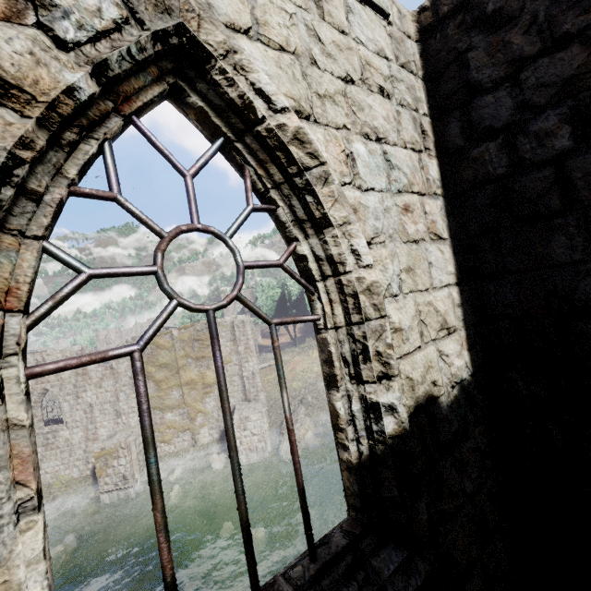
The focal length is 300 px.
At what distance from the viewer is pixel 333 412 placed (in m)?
1.97

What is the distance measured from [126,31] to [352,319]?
5.92 ft

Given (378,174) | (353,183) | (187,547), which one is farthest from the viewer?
(187,547)

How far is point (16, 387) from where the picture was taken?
1.03 metres

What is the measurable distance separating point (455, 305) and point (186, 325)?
23.8 metres

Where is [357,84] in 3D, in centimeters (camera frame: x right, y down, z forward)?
(48, -164, 229)

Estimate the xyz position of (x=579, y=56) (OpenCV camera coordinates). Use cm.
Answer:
(209, -176, 217)

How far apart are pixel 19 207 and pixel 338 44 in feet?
7.72

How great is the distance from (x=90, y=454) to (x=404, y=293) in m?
28.9

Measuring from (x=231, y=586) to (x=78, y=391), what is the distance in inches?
720

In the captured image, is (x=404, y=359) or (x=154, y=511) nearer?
(x=154, y=511)

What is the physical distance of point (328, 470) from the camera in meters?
17.7

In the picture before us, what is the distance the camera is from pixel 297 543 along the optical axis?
13359mm

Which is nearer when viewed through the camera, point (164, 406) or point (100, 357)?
point (100, 357)

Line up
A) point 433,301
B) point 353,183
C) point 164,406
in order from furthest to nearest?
point 164,406
point 433,301
point 353,183

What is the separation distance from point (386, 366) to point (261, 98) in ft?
5.77

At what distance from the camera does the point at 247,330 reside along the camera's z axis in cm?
2475

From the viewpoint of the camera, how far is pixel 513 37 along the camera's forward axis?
246cm

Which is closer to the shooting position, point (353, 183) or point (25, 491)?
point (25, 491)

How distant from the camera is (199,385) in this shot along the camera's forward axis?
23766mm

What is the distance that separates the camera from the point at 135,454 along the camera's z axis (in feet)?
67.6

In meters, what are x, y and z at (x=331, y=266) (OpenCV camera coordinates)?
(0.23, -0.19, 1.94)

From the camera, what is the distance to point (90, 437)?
74.5 ft
